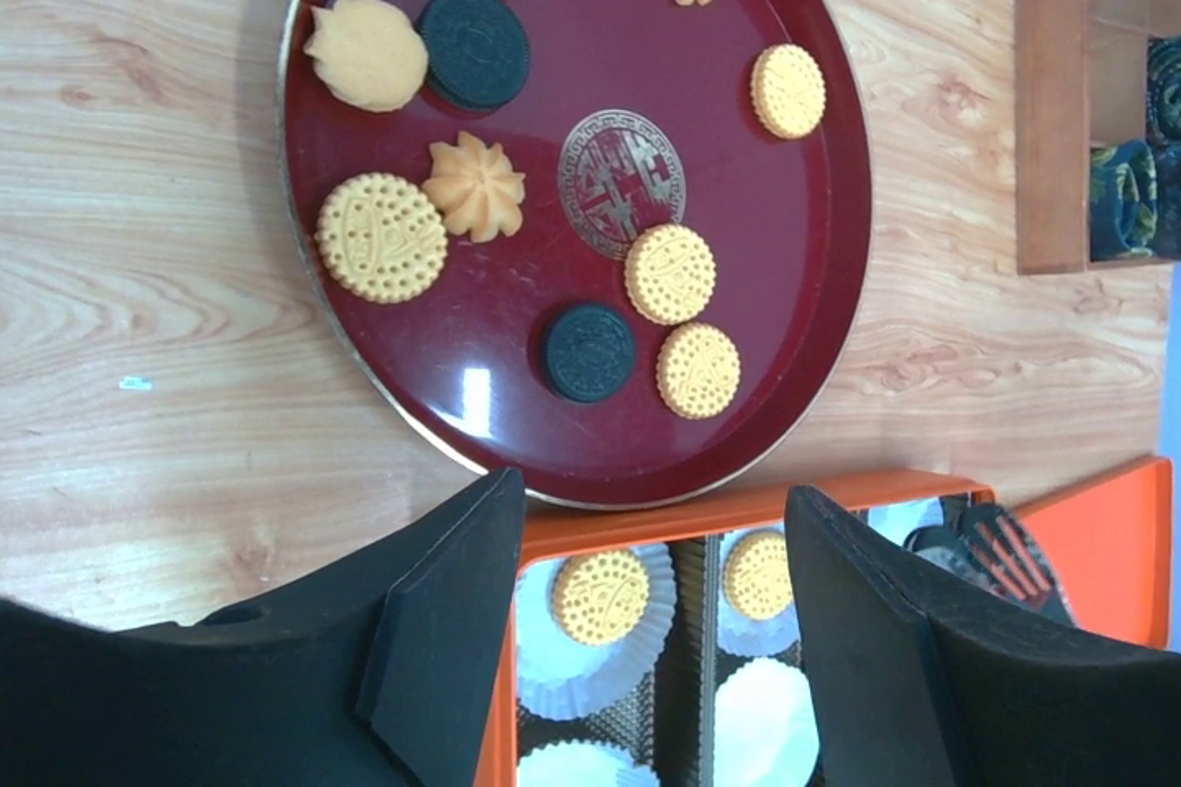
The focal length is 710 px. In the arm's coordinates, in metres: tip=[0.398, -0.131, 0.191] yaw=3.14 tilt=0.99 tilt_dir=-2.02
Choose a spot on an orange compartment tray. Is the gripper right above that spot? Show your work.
Orange compartment tray: at (566, 533)
Where the gripper would land: (438, 439)
Gap right in the picture: about 0.048 m
Gap up in the picture: about -0.039 m
Picture right, in the arm's axes = (cos(yaw), sin(yaw)) = (cos(3.14), sin(3.14)) = (-1.000, 0.002)
Picture up, in the arm's axes = (-sin(yaw), cos(yaw)) = (-0.002, -1.000)
Move = gap right * picture right + gap up * picture up = 0.048 * (-1.000, 0.002) + (-0.039) * (-0.002, -1.000) = (-0.048, 0.039) m
Goal = tip + move = (0.398, -0.131) + (-0.048, 0.039) = (0.350, -0.092) m
Length of the move = sqrt((-0.048)^2 + 0.039^2) = 0.062 m
Lined up (within 0.02 m)? 0.062 >= 0.02, so no
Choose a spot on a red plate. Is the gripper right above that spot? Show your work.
Red plate: at (643, 61)
Where the gripper would land: (438, 439)
Gap right in the picture: about 0.099 m
Gap up in the picture: about 0.178 m
Picture right, in the arm's axes = (cos(yaw), sin(yaw)) = (cos(3.14), sin(3.14)) = (-1.000, 0.002)
Picture up, in the arm's axes = (-sin(yaw), cos(yaw)) = (-0.002, -1.000)
Move = gap right * picture right + gap up * picture up = 0.099 * (-1.000, 0.002) + 0.178 * (-0.002, -1.000) = (-0.099, -0.178) m
Goal = tip + move = (0.398, -0.131) + (-0.099, -0.178) = (0.299, -0.309) m
Length of the move = sqrt((-0.099)^2 + (-0.178)^2) = 0.204 m
Lined up (within 0.02 m)? 0.204 >= 0.02, so no
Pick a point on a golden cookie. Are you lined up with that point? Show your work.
Golden cookie: at (383, 238)
Where the gripper would land: (438, 439)
Gap right in the picture: about -0.021 m
Gap up in the picture: about 0.077 m
Picture right, in the arm's axes = (cos(yaw), sin(yaw)) = (cos(3.14), sin(3.14)) = (-1.000, 0.002)
Picture up, in the arm's axes = (-sin(yaw), cos(yaw)) = (-0.002, -1.000)
Move = gap right * picture right + gap up * picture up = -0.021 * (-1.000, 0.002) + 0.077 * (-0.002, -1.000) = (0.021, -0.077) m
Goal = tip + move = (0.398, -0.131) + (0.021, -0.077) = (0.419, -0.208) m
Length of the move = sqrt(0.021^2 + (-0.077)^2) = 0.080 m
Lined up (within 0.02 m)? 0.080 >= 0.02, so no
